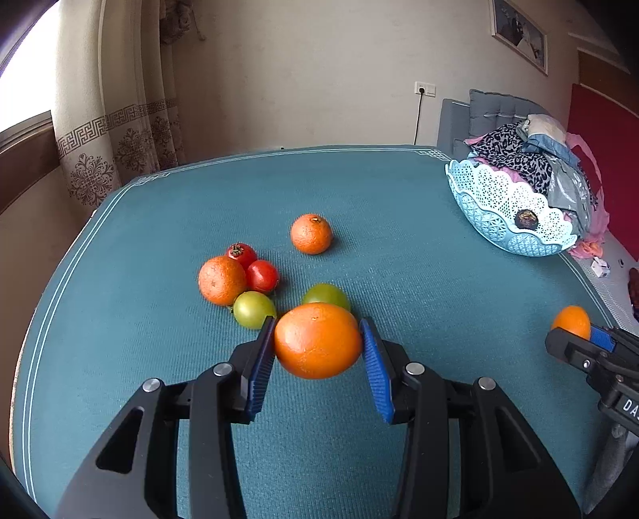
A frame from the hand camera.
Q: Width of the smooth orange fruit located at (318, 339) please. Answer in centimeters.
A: ~3.9 cm.
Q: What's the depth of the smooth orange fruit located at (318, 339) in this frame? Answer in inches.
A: ~3.9 in.
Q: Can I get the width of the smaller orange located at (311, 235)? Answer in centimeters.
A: ~3.9 cm.
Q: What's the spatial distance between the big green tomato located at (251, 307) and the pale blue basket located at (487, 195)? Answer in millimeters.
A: ~388 mm.
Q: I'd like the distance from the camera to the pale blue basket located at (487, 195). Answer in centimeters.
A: ~32.3 cm.
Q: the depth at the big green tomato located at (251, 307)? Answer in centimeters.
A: ~16.3 cm.
